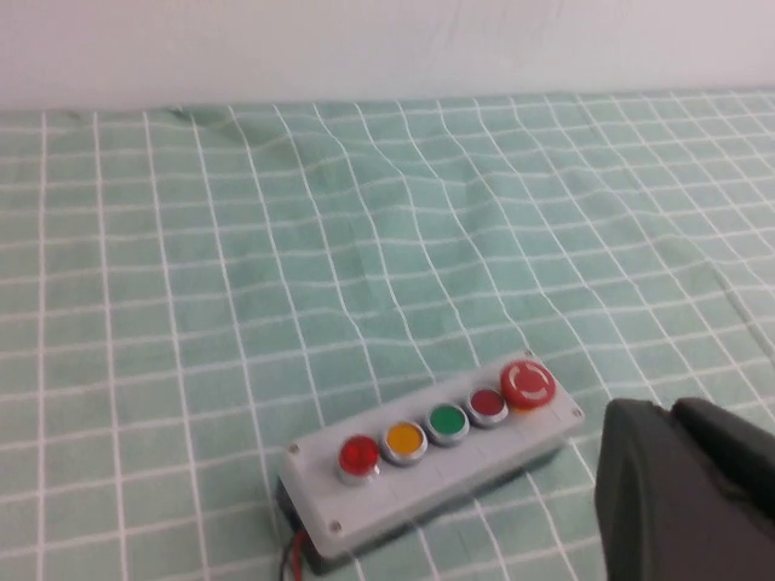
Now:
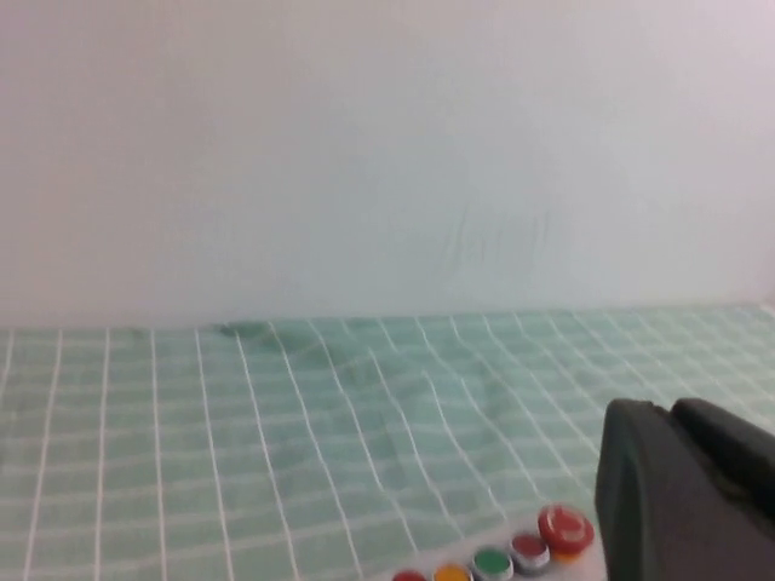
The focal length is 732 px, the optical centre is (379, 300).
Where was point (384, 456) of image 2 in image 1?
[350, 275]
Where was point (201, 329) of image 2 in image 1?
[151, 113]
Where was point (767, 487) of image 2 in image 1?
on the gripper
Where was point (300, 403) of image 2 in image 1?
[262, 212]
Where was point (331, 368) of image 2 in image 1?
[299, 167]
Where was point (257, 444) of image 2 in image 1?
[213, 258]
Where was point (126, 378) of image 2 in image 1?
[64, 173]
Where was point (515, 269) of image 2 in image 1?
[515, 42]
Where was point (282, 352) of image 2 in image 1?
[245, 145]
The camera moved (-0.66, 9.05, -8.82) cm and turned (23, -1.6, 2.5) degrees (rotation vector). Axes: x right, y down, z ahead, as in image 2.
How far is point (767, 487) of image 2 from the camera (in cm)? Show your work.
Match in image 1: it moves with the camera, so can't triangulate
Depth by eye ≈ 8.8 cm
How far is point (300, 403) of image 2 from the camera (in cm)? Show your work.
Match in image 1: (262, 212)
Lens distortion: small
Corrected for the turn = (262, 212) rotated by (-23, 1.6, -2.5) degrees = (282, 517)
Shift in y = 517 − 403 = 114 px
Pixels from centre = 517 − 300 = 217 px
Depth = (focal length × move down − pixels from centre × move ahead) ÷ shift = (732 × 9.05 − 217 × (-8.82)) ÷ 114 = (6624.6 − (-1913.94)) ÷ 114 = 8538.54 ÷ 114 = 74.9 cm
